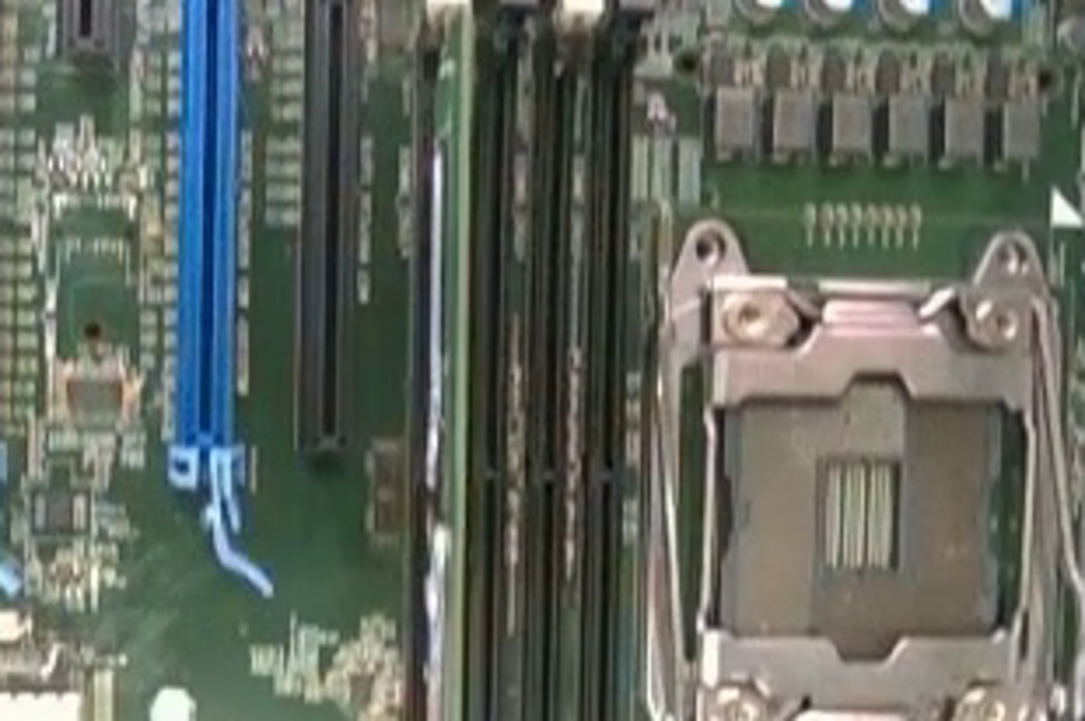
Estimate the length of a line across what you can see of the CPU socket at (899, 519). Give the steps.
True span ≈ 7.8 cm
Edges: (653, 511), (1073, 525)
Apparent span = sqrt((1073 - 653)^2 + (525 - 511)^2) = 420 px
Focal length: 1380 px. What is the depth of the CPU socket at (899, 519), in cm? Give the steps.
Depth = focal length * true span / apparent span = 1380 * 7.8 / 420 = 25.6 cm
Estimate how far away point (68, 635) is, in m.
0.238
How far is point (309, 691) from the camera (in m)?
0.242
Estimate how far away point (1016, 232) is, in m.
0.249
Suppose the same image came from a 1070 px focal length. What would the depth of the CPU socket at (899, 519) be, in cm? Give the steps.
Depth = focal length * true span / apparent span = 1070 * 7.8 / 420 = 19.9 cm
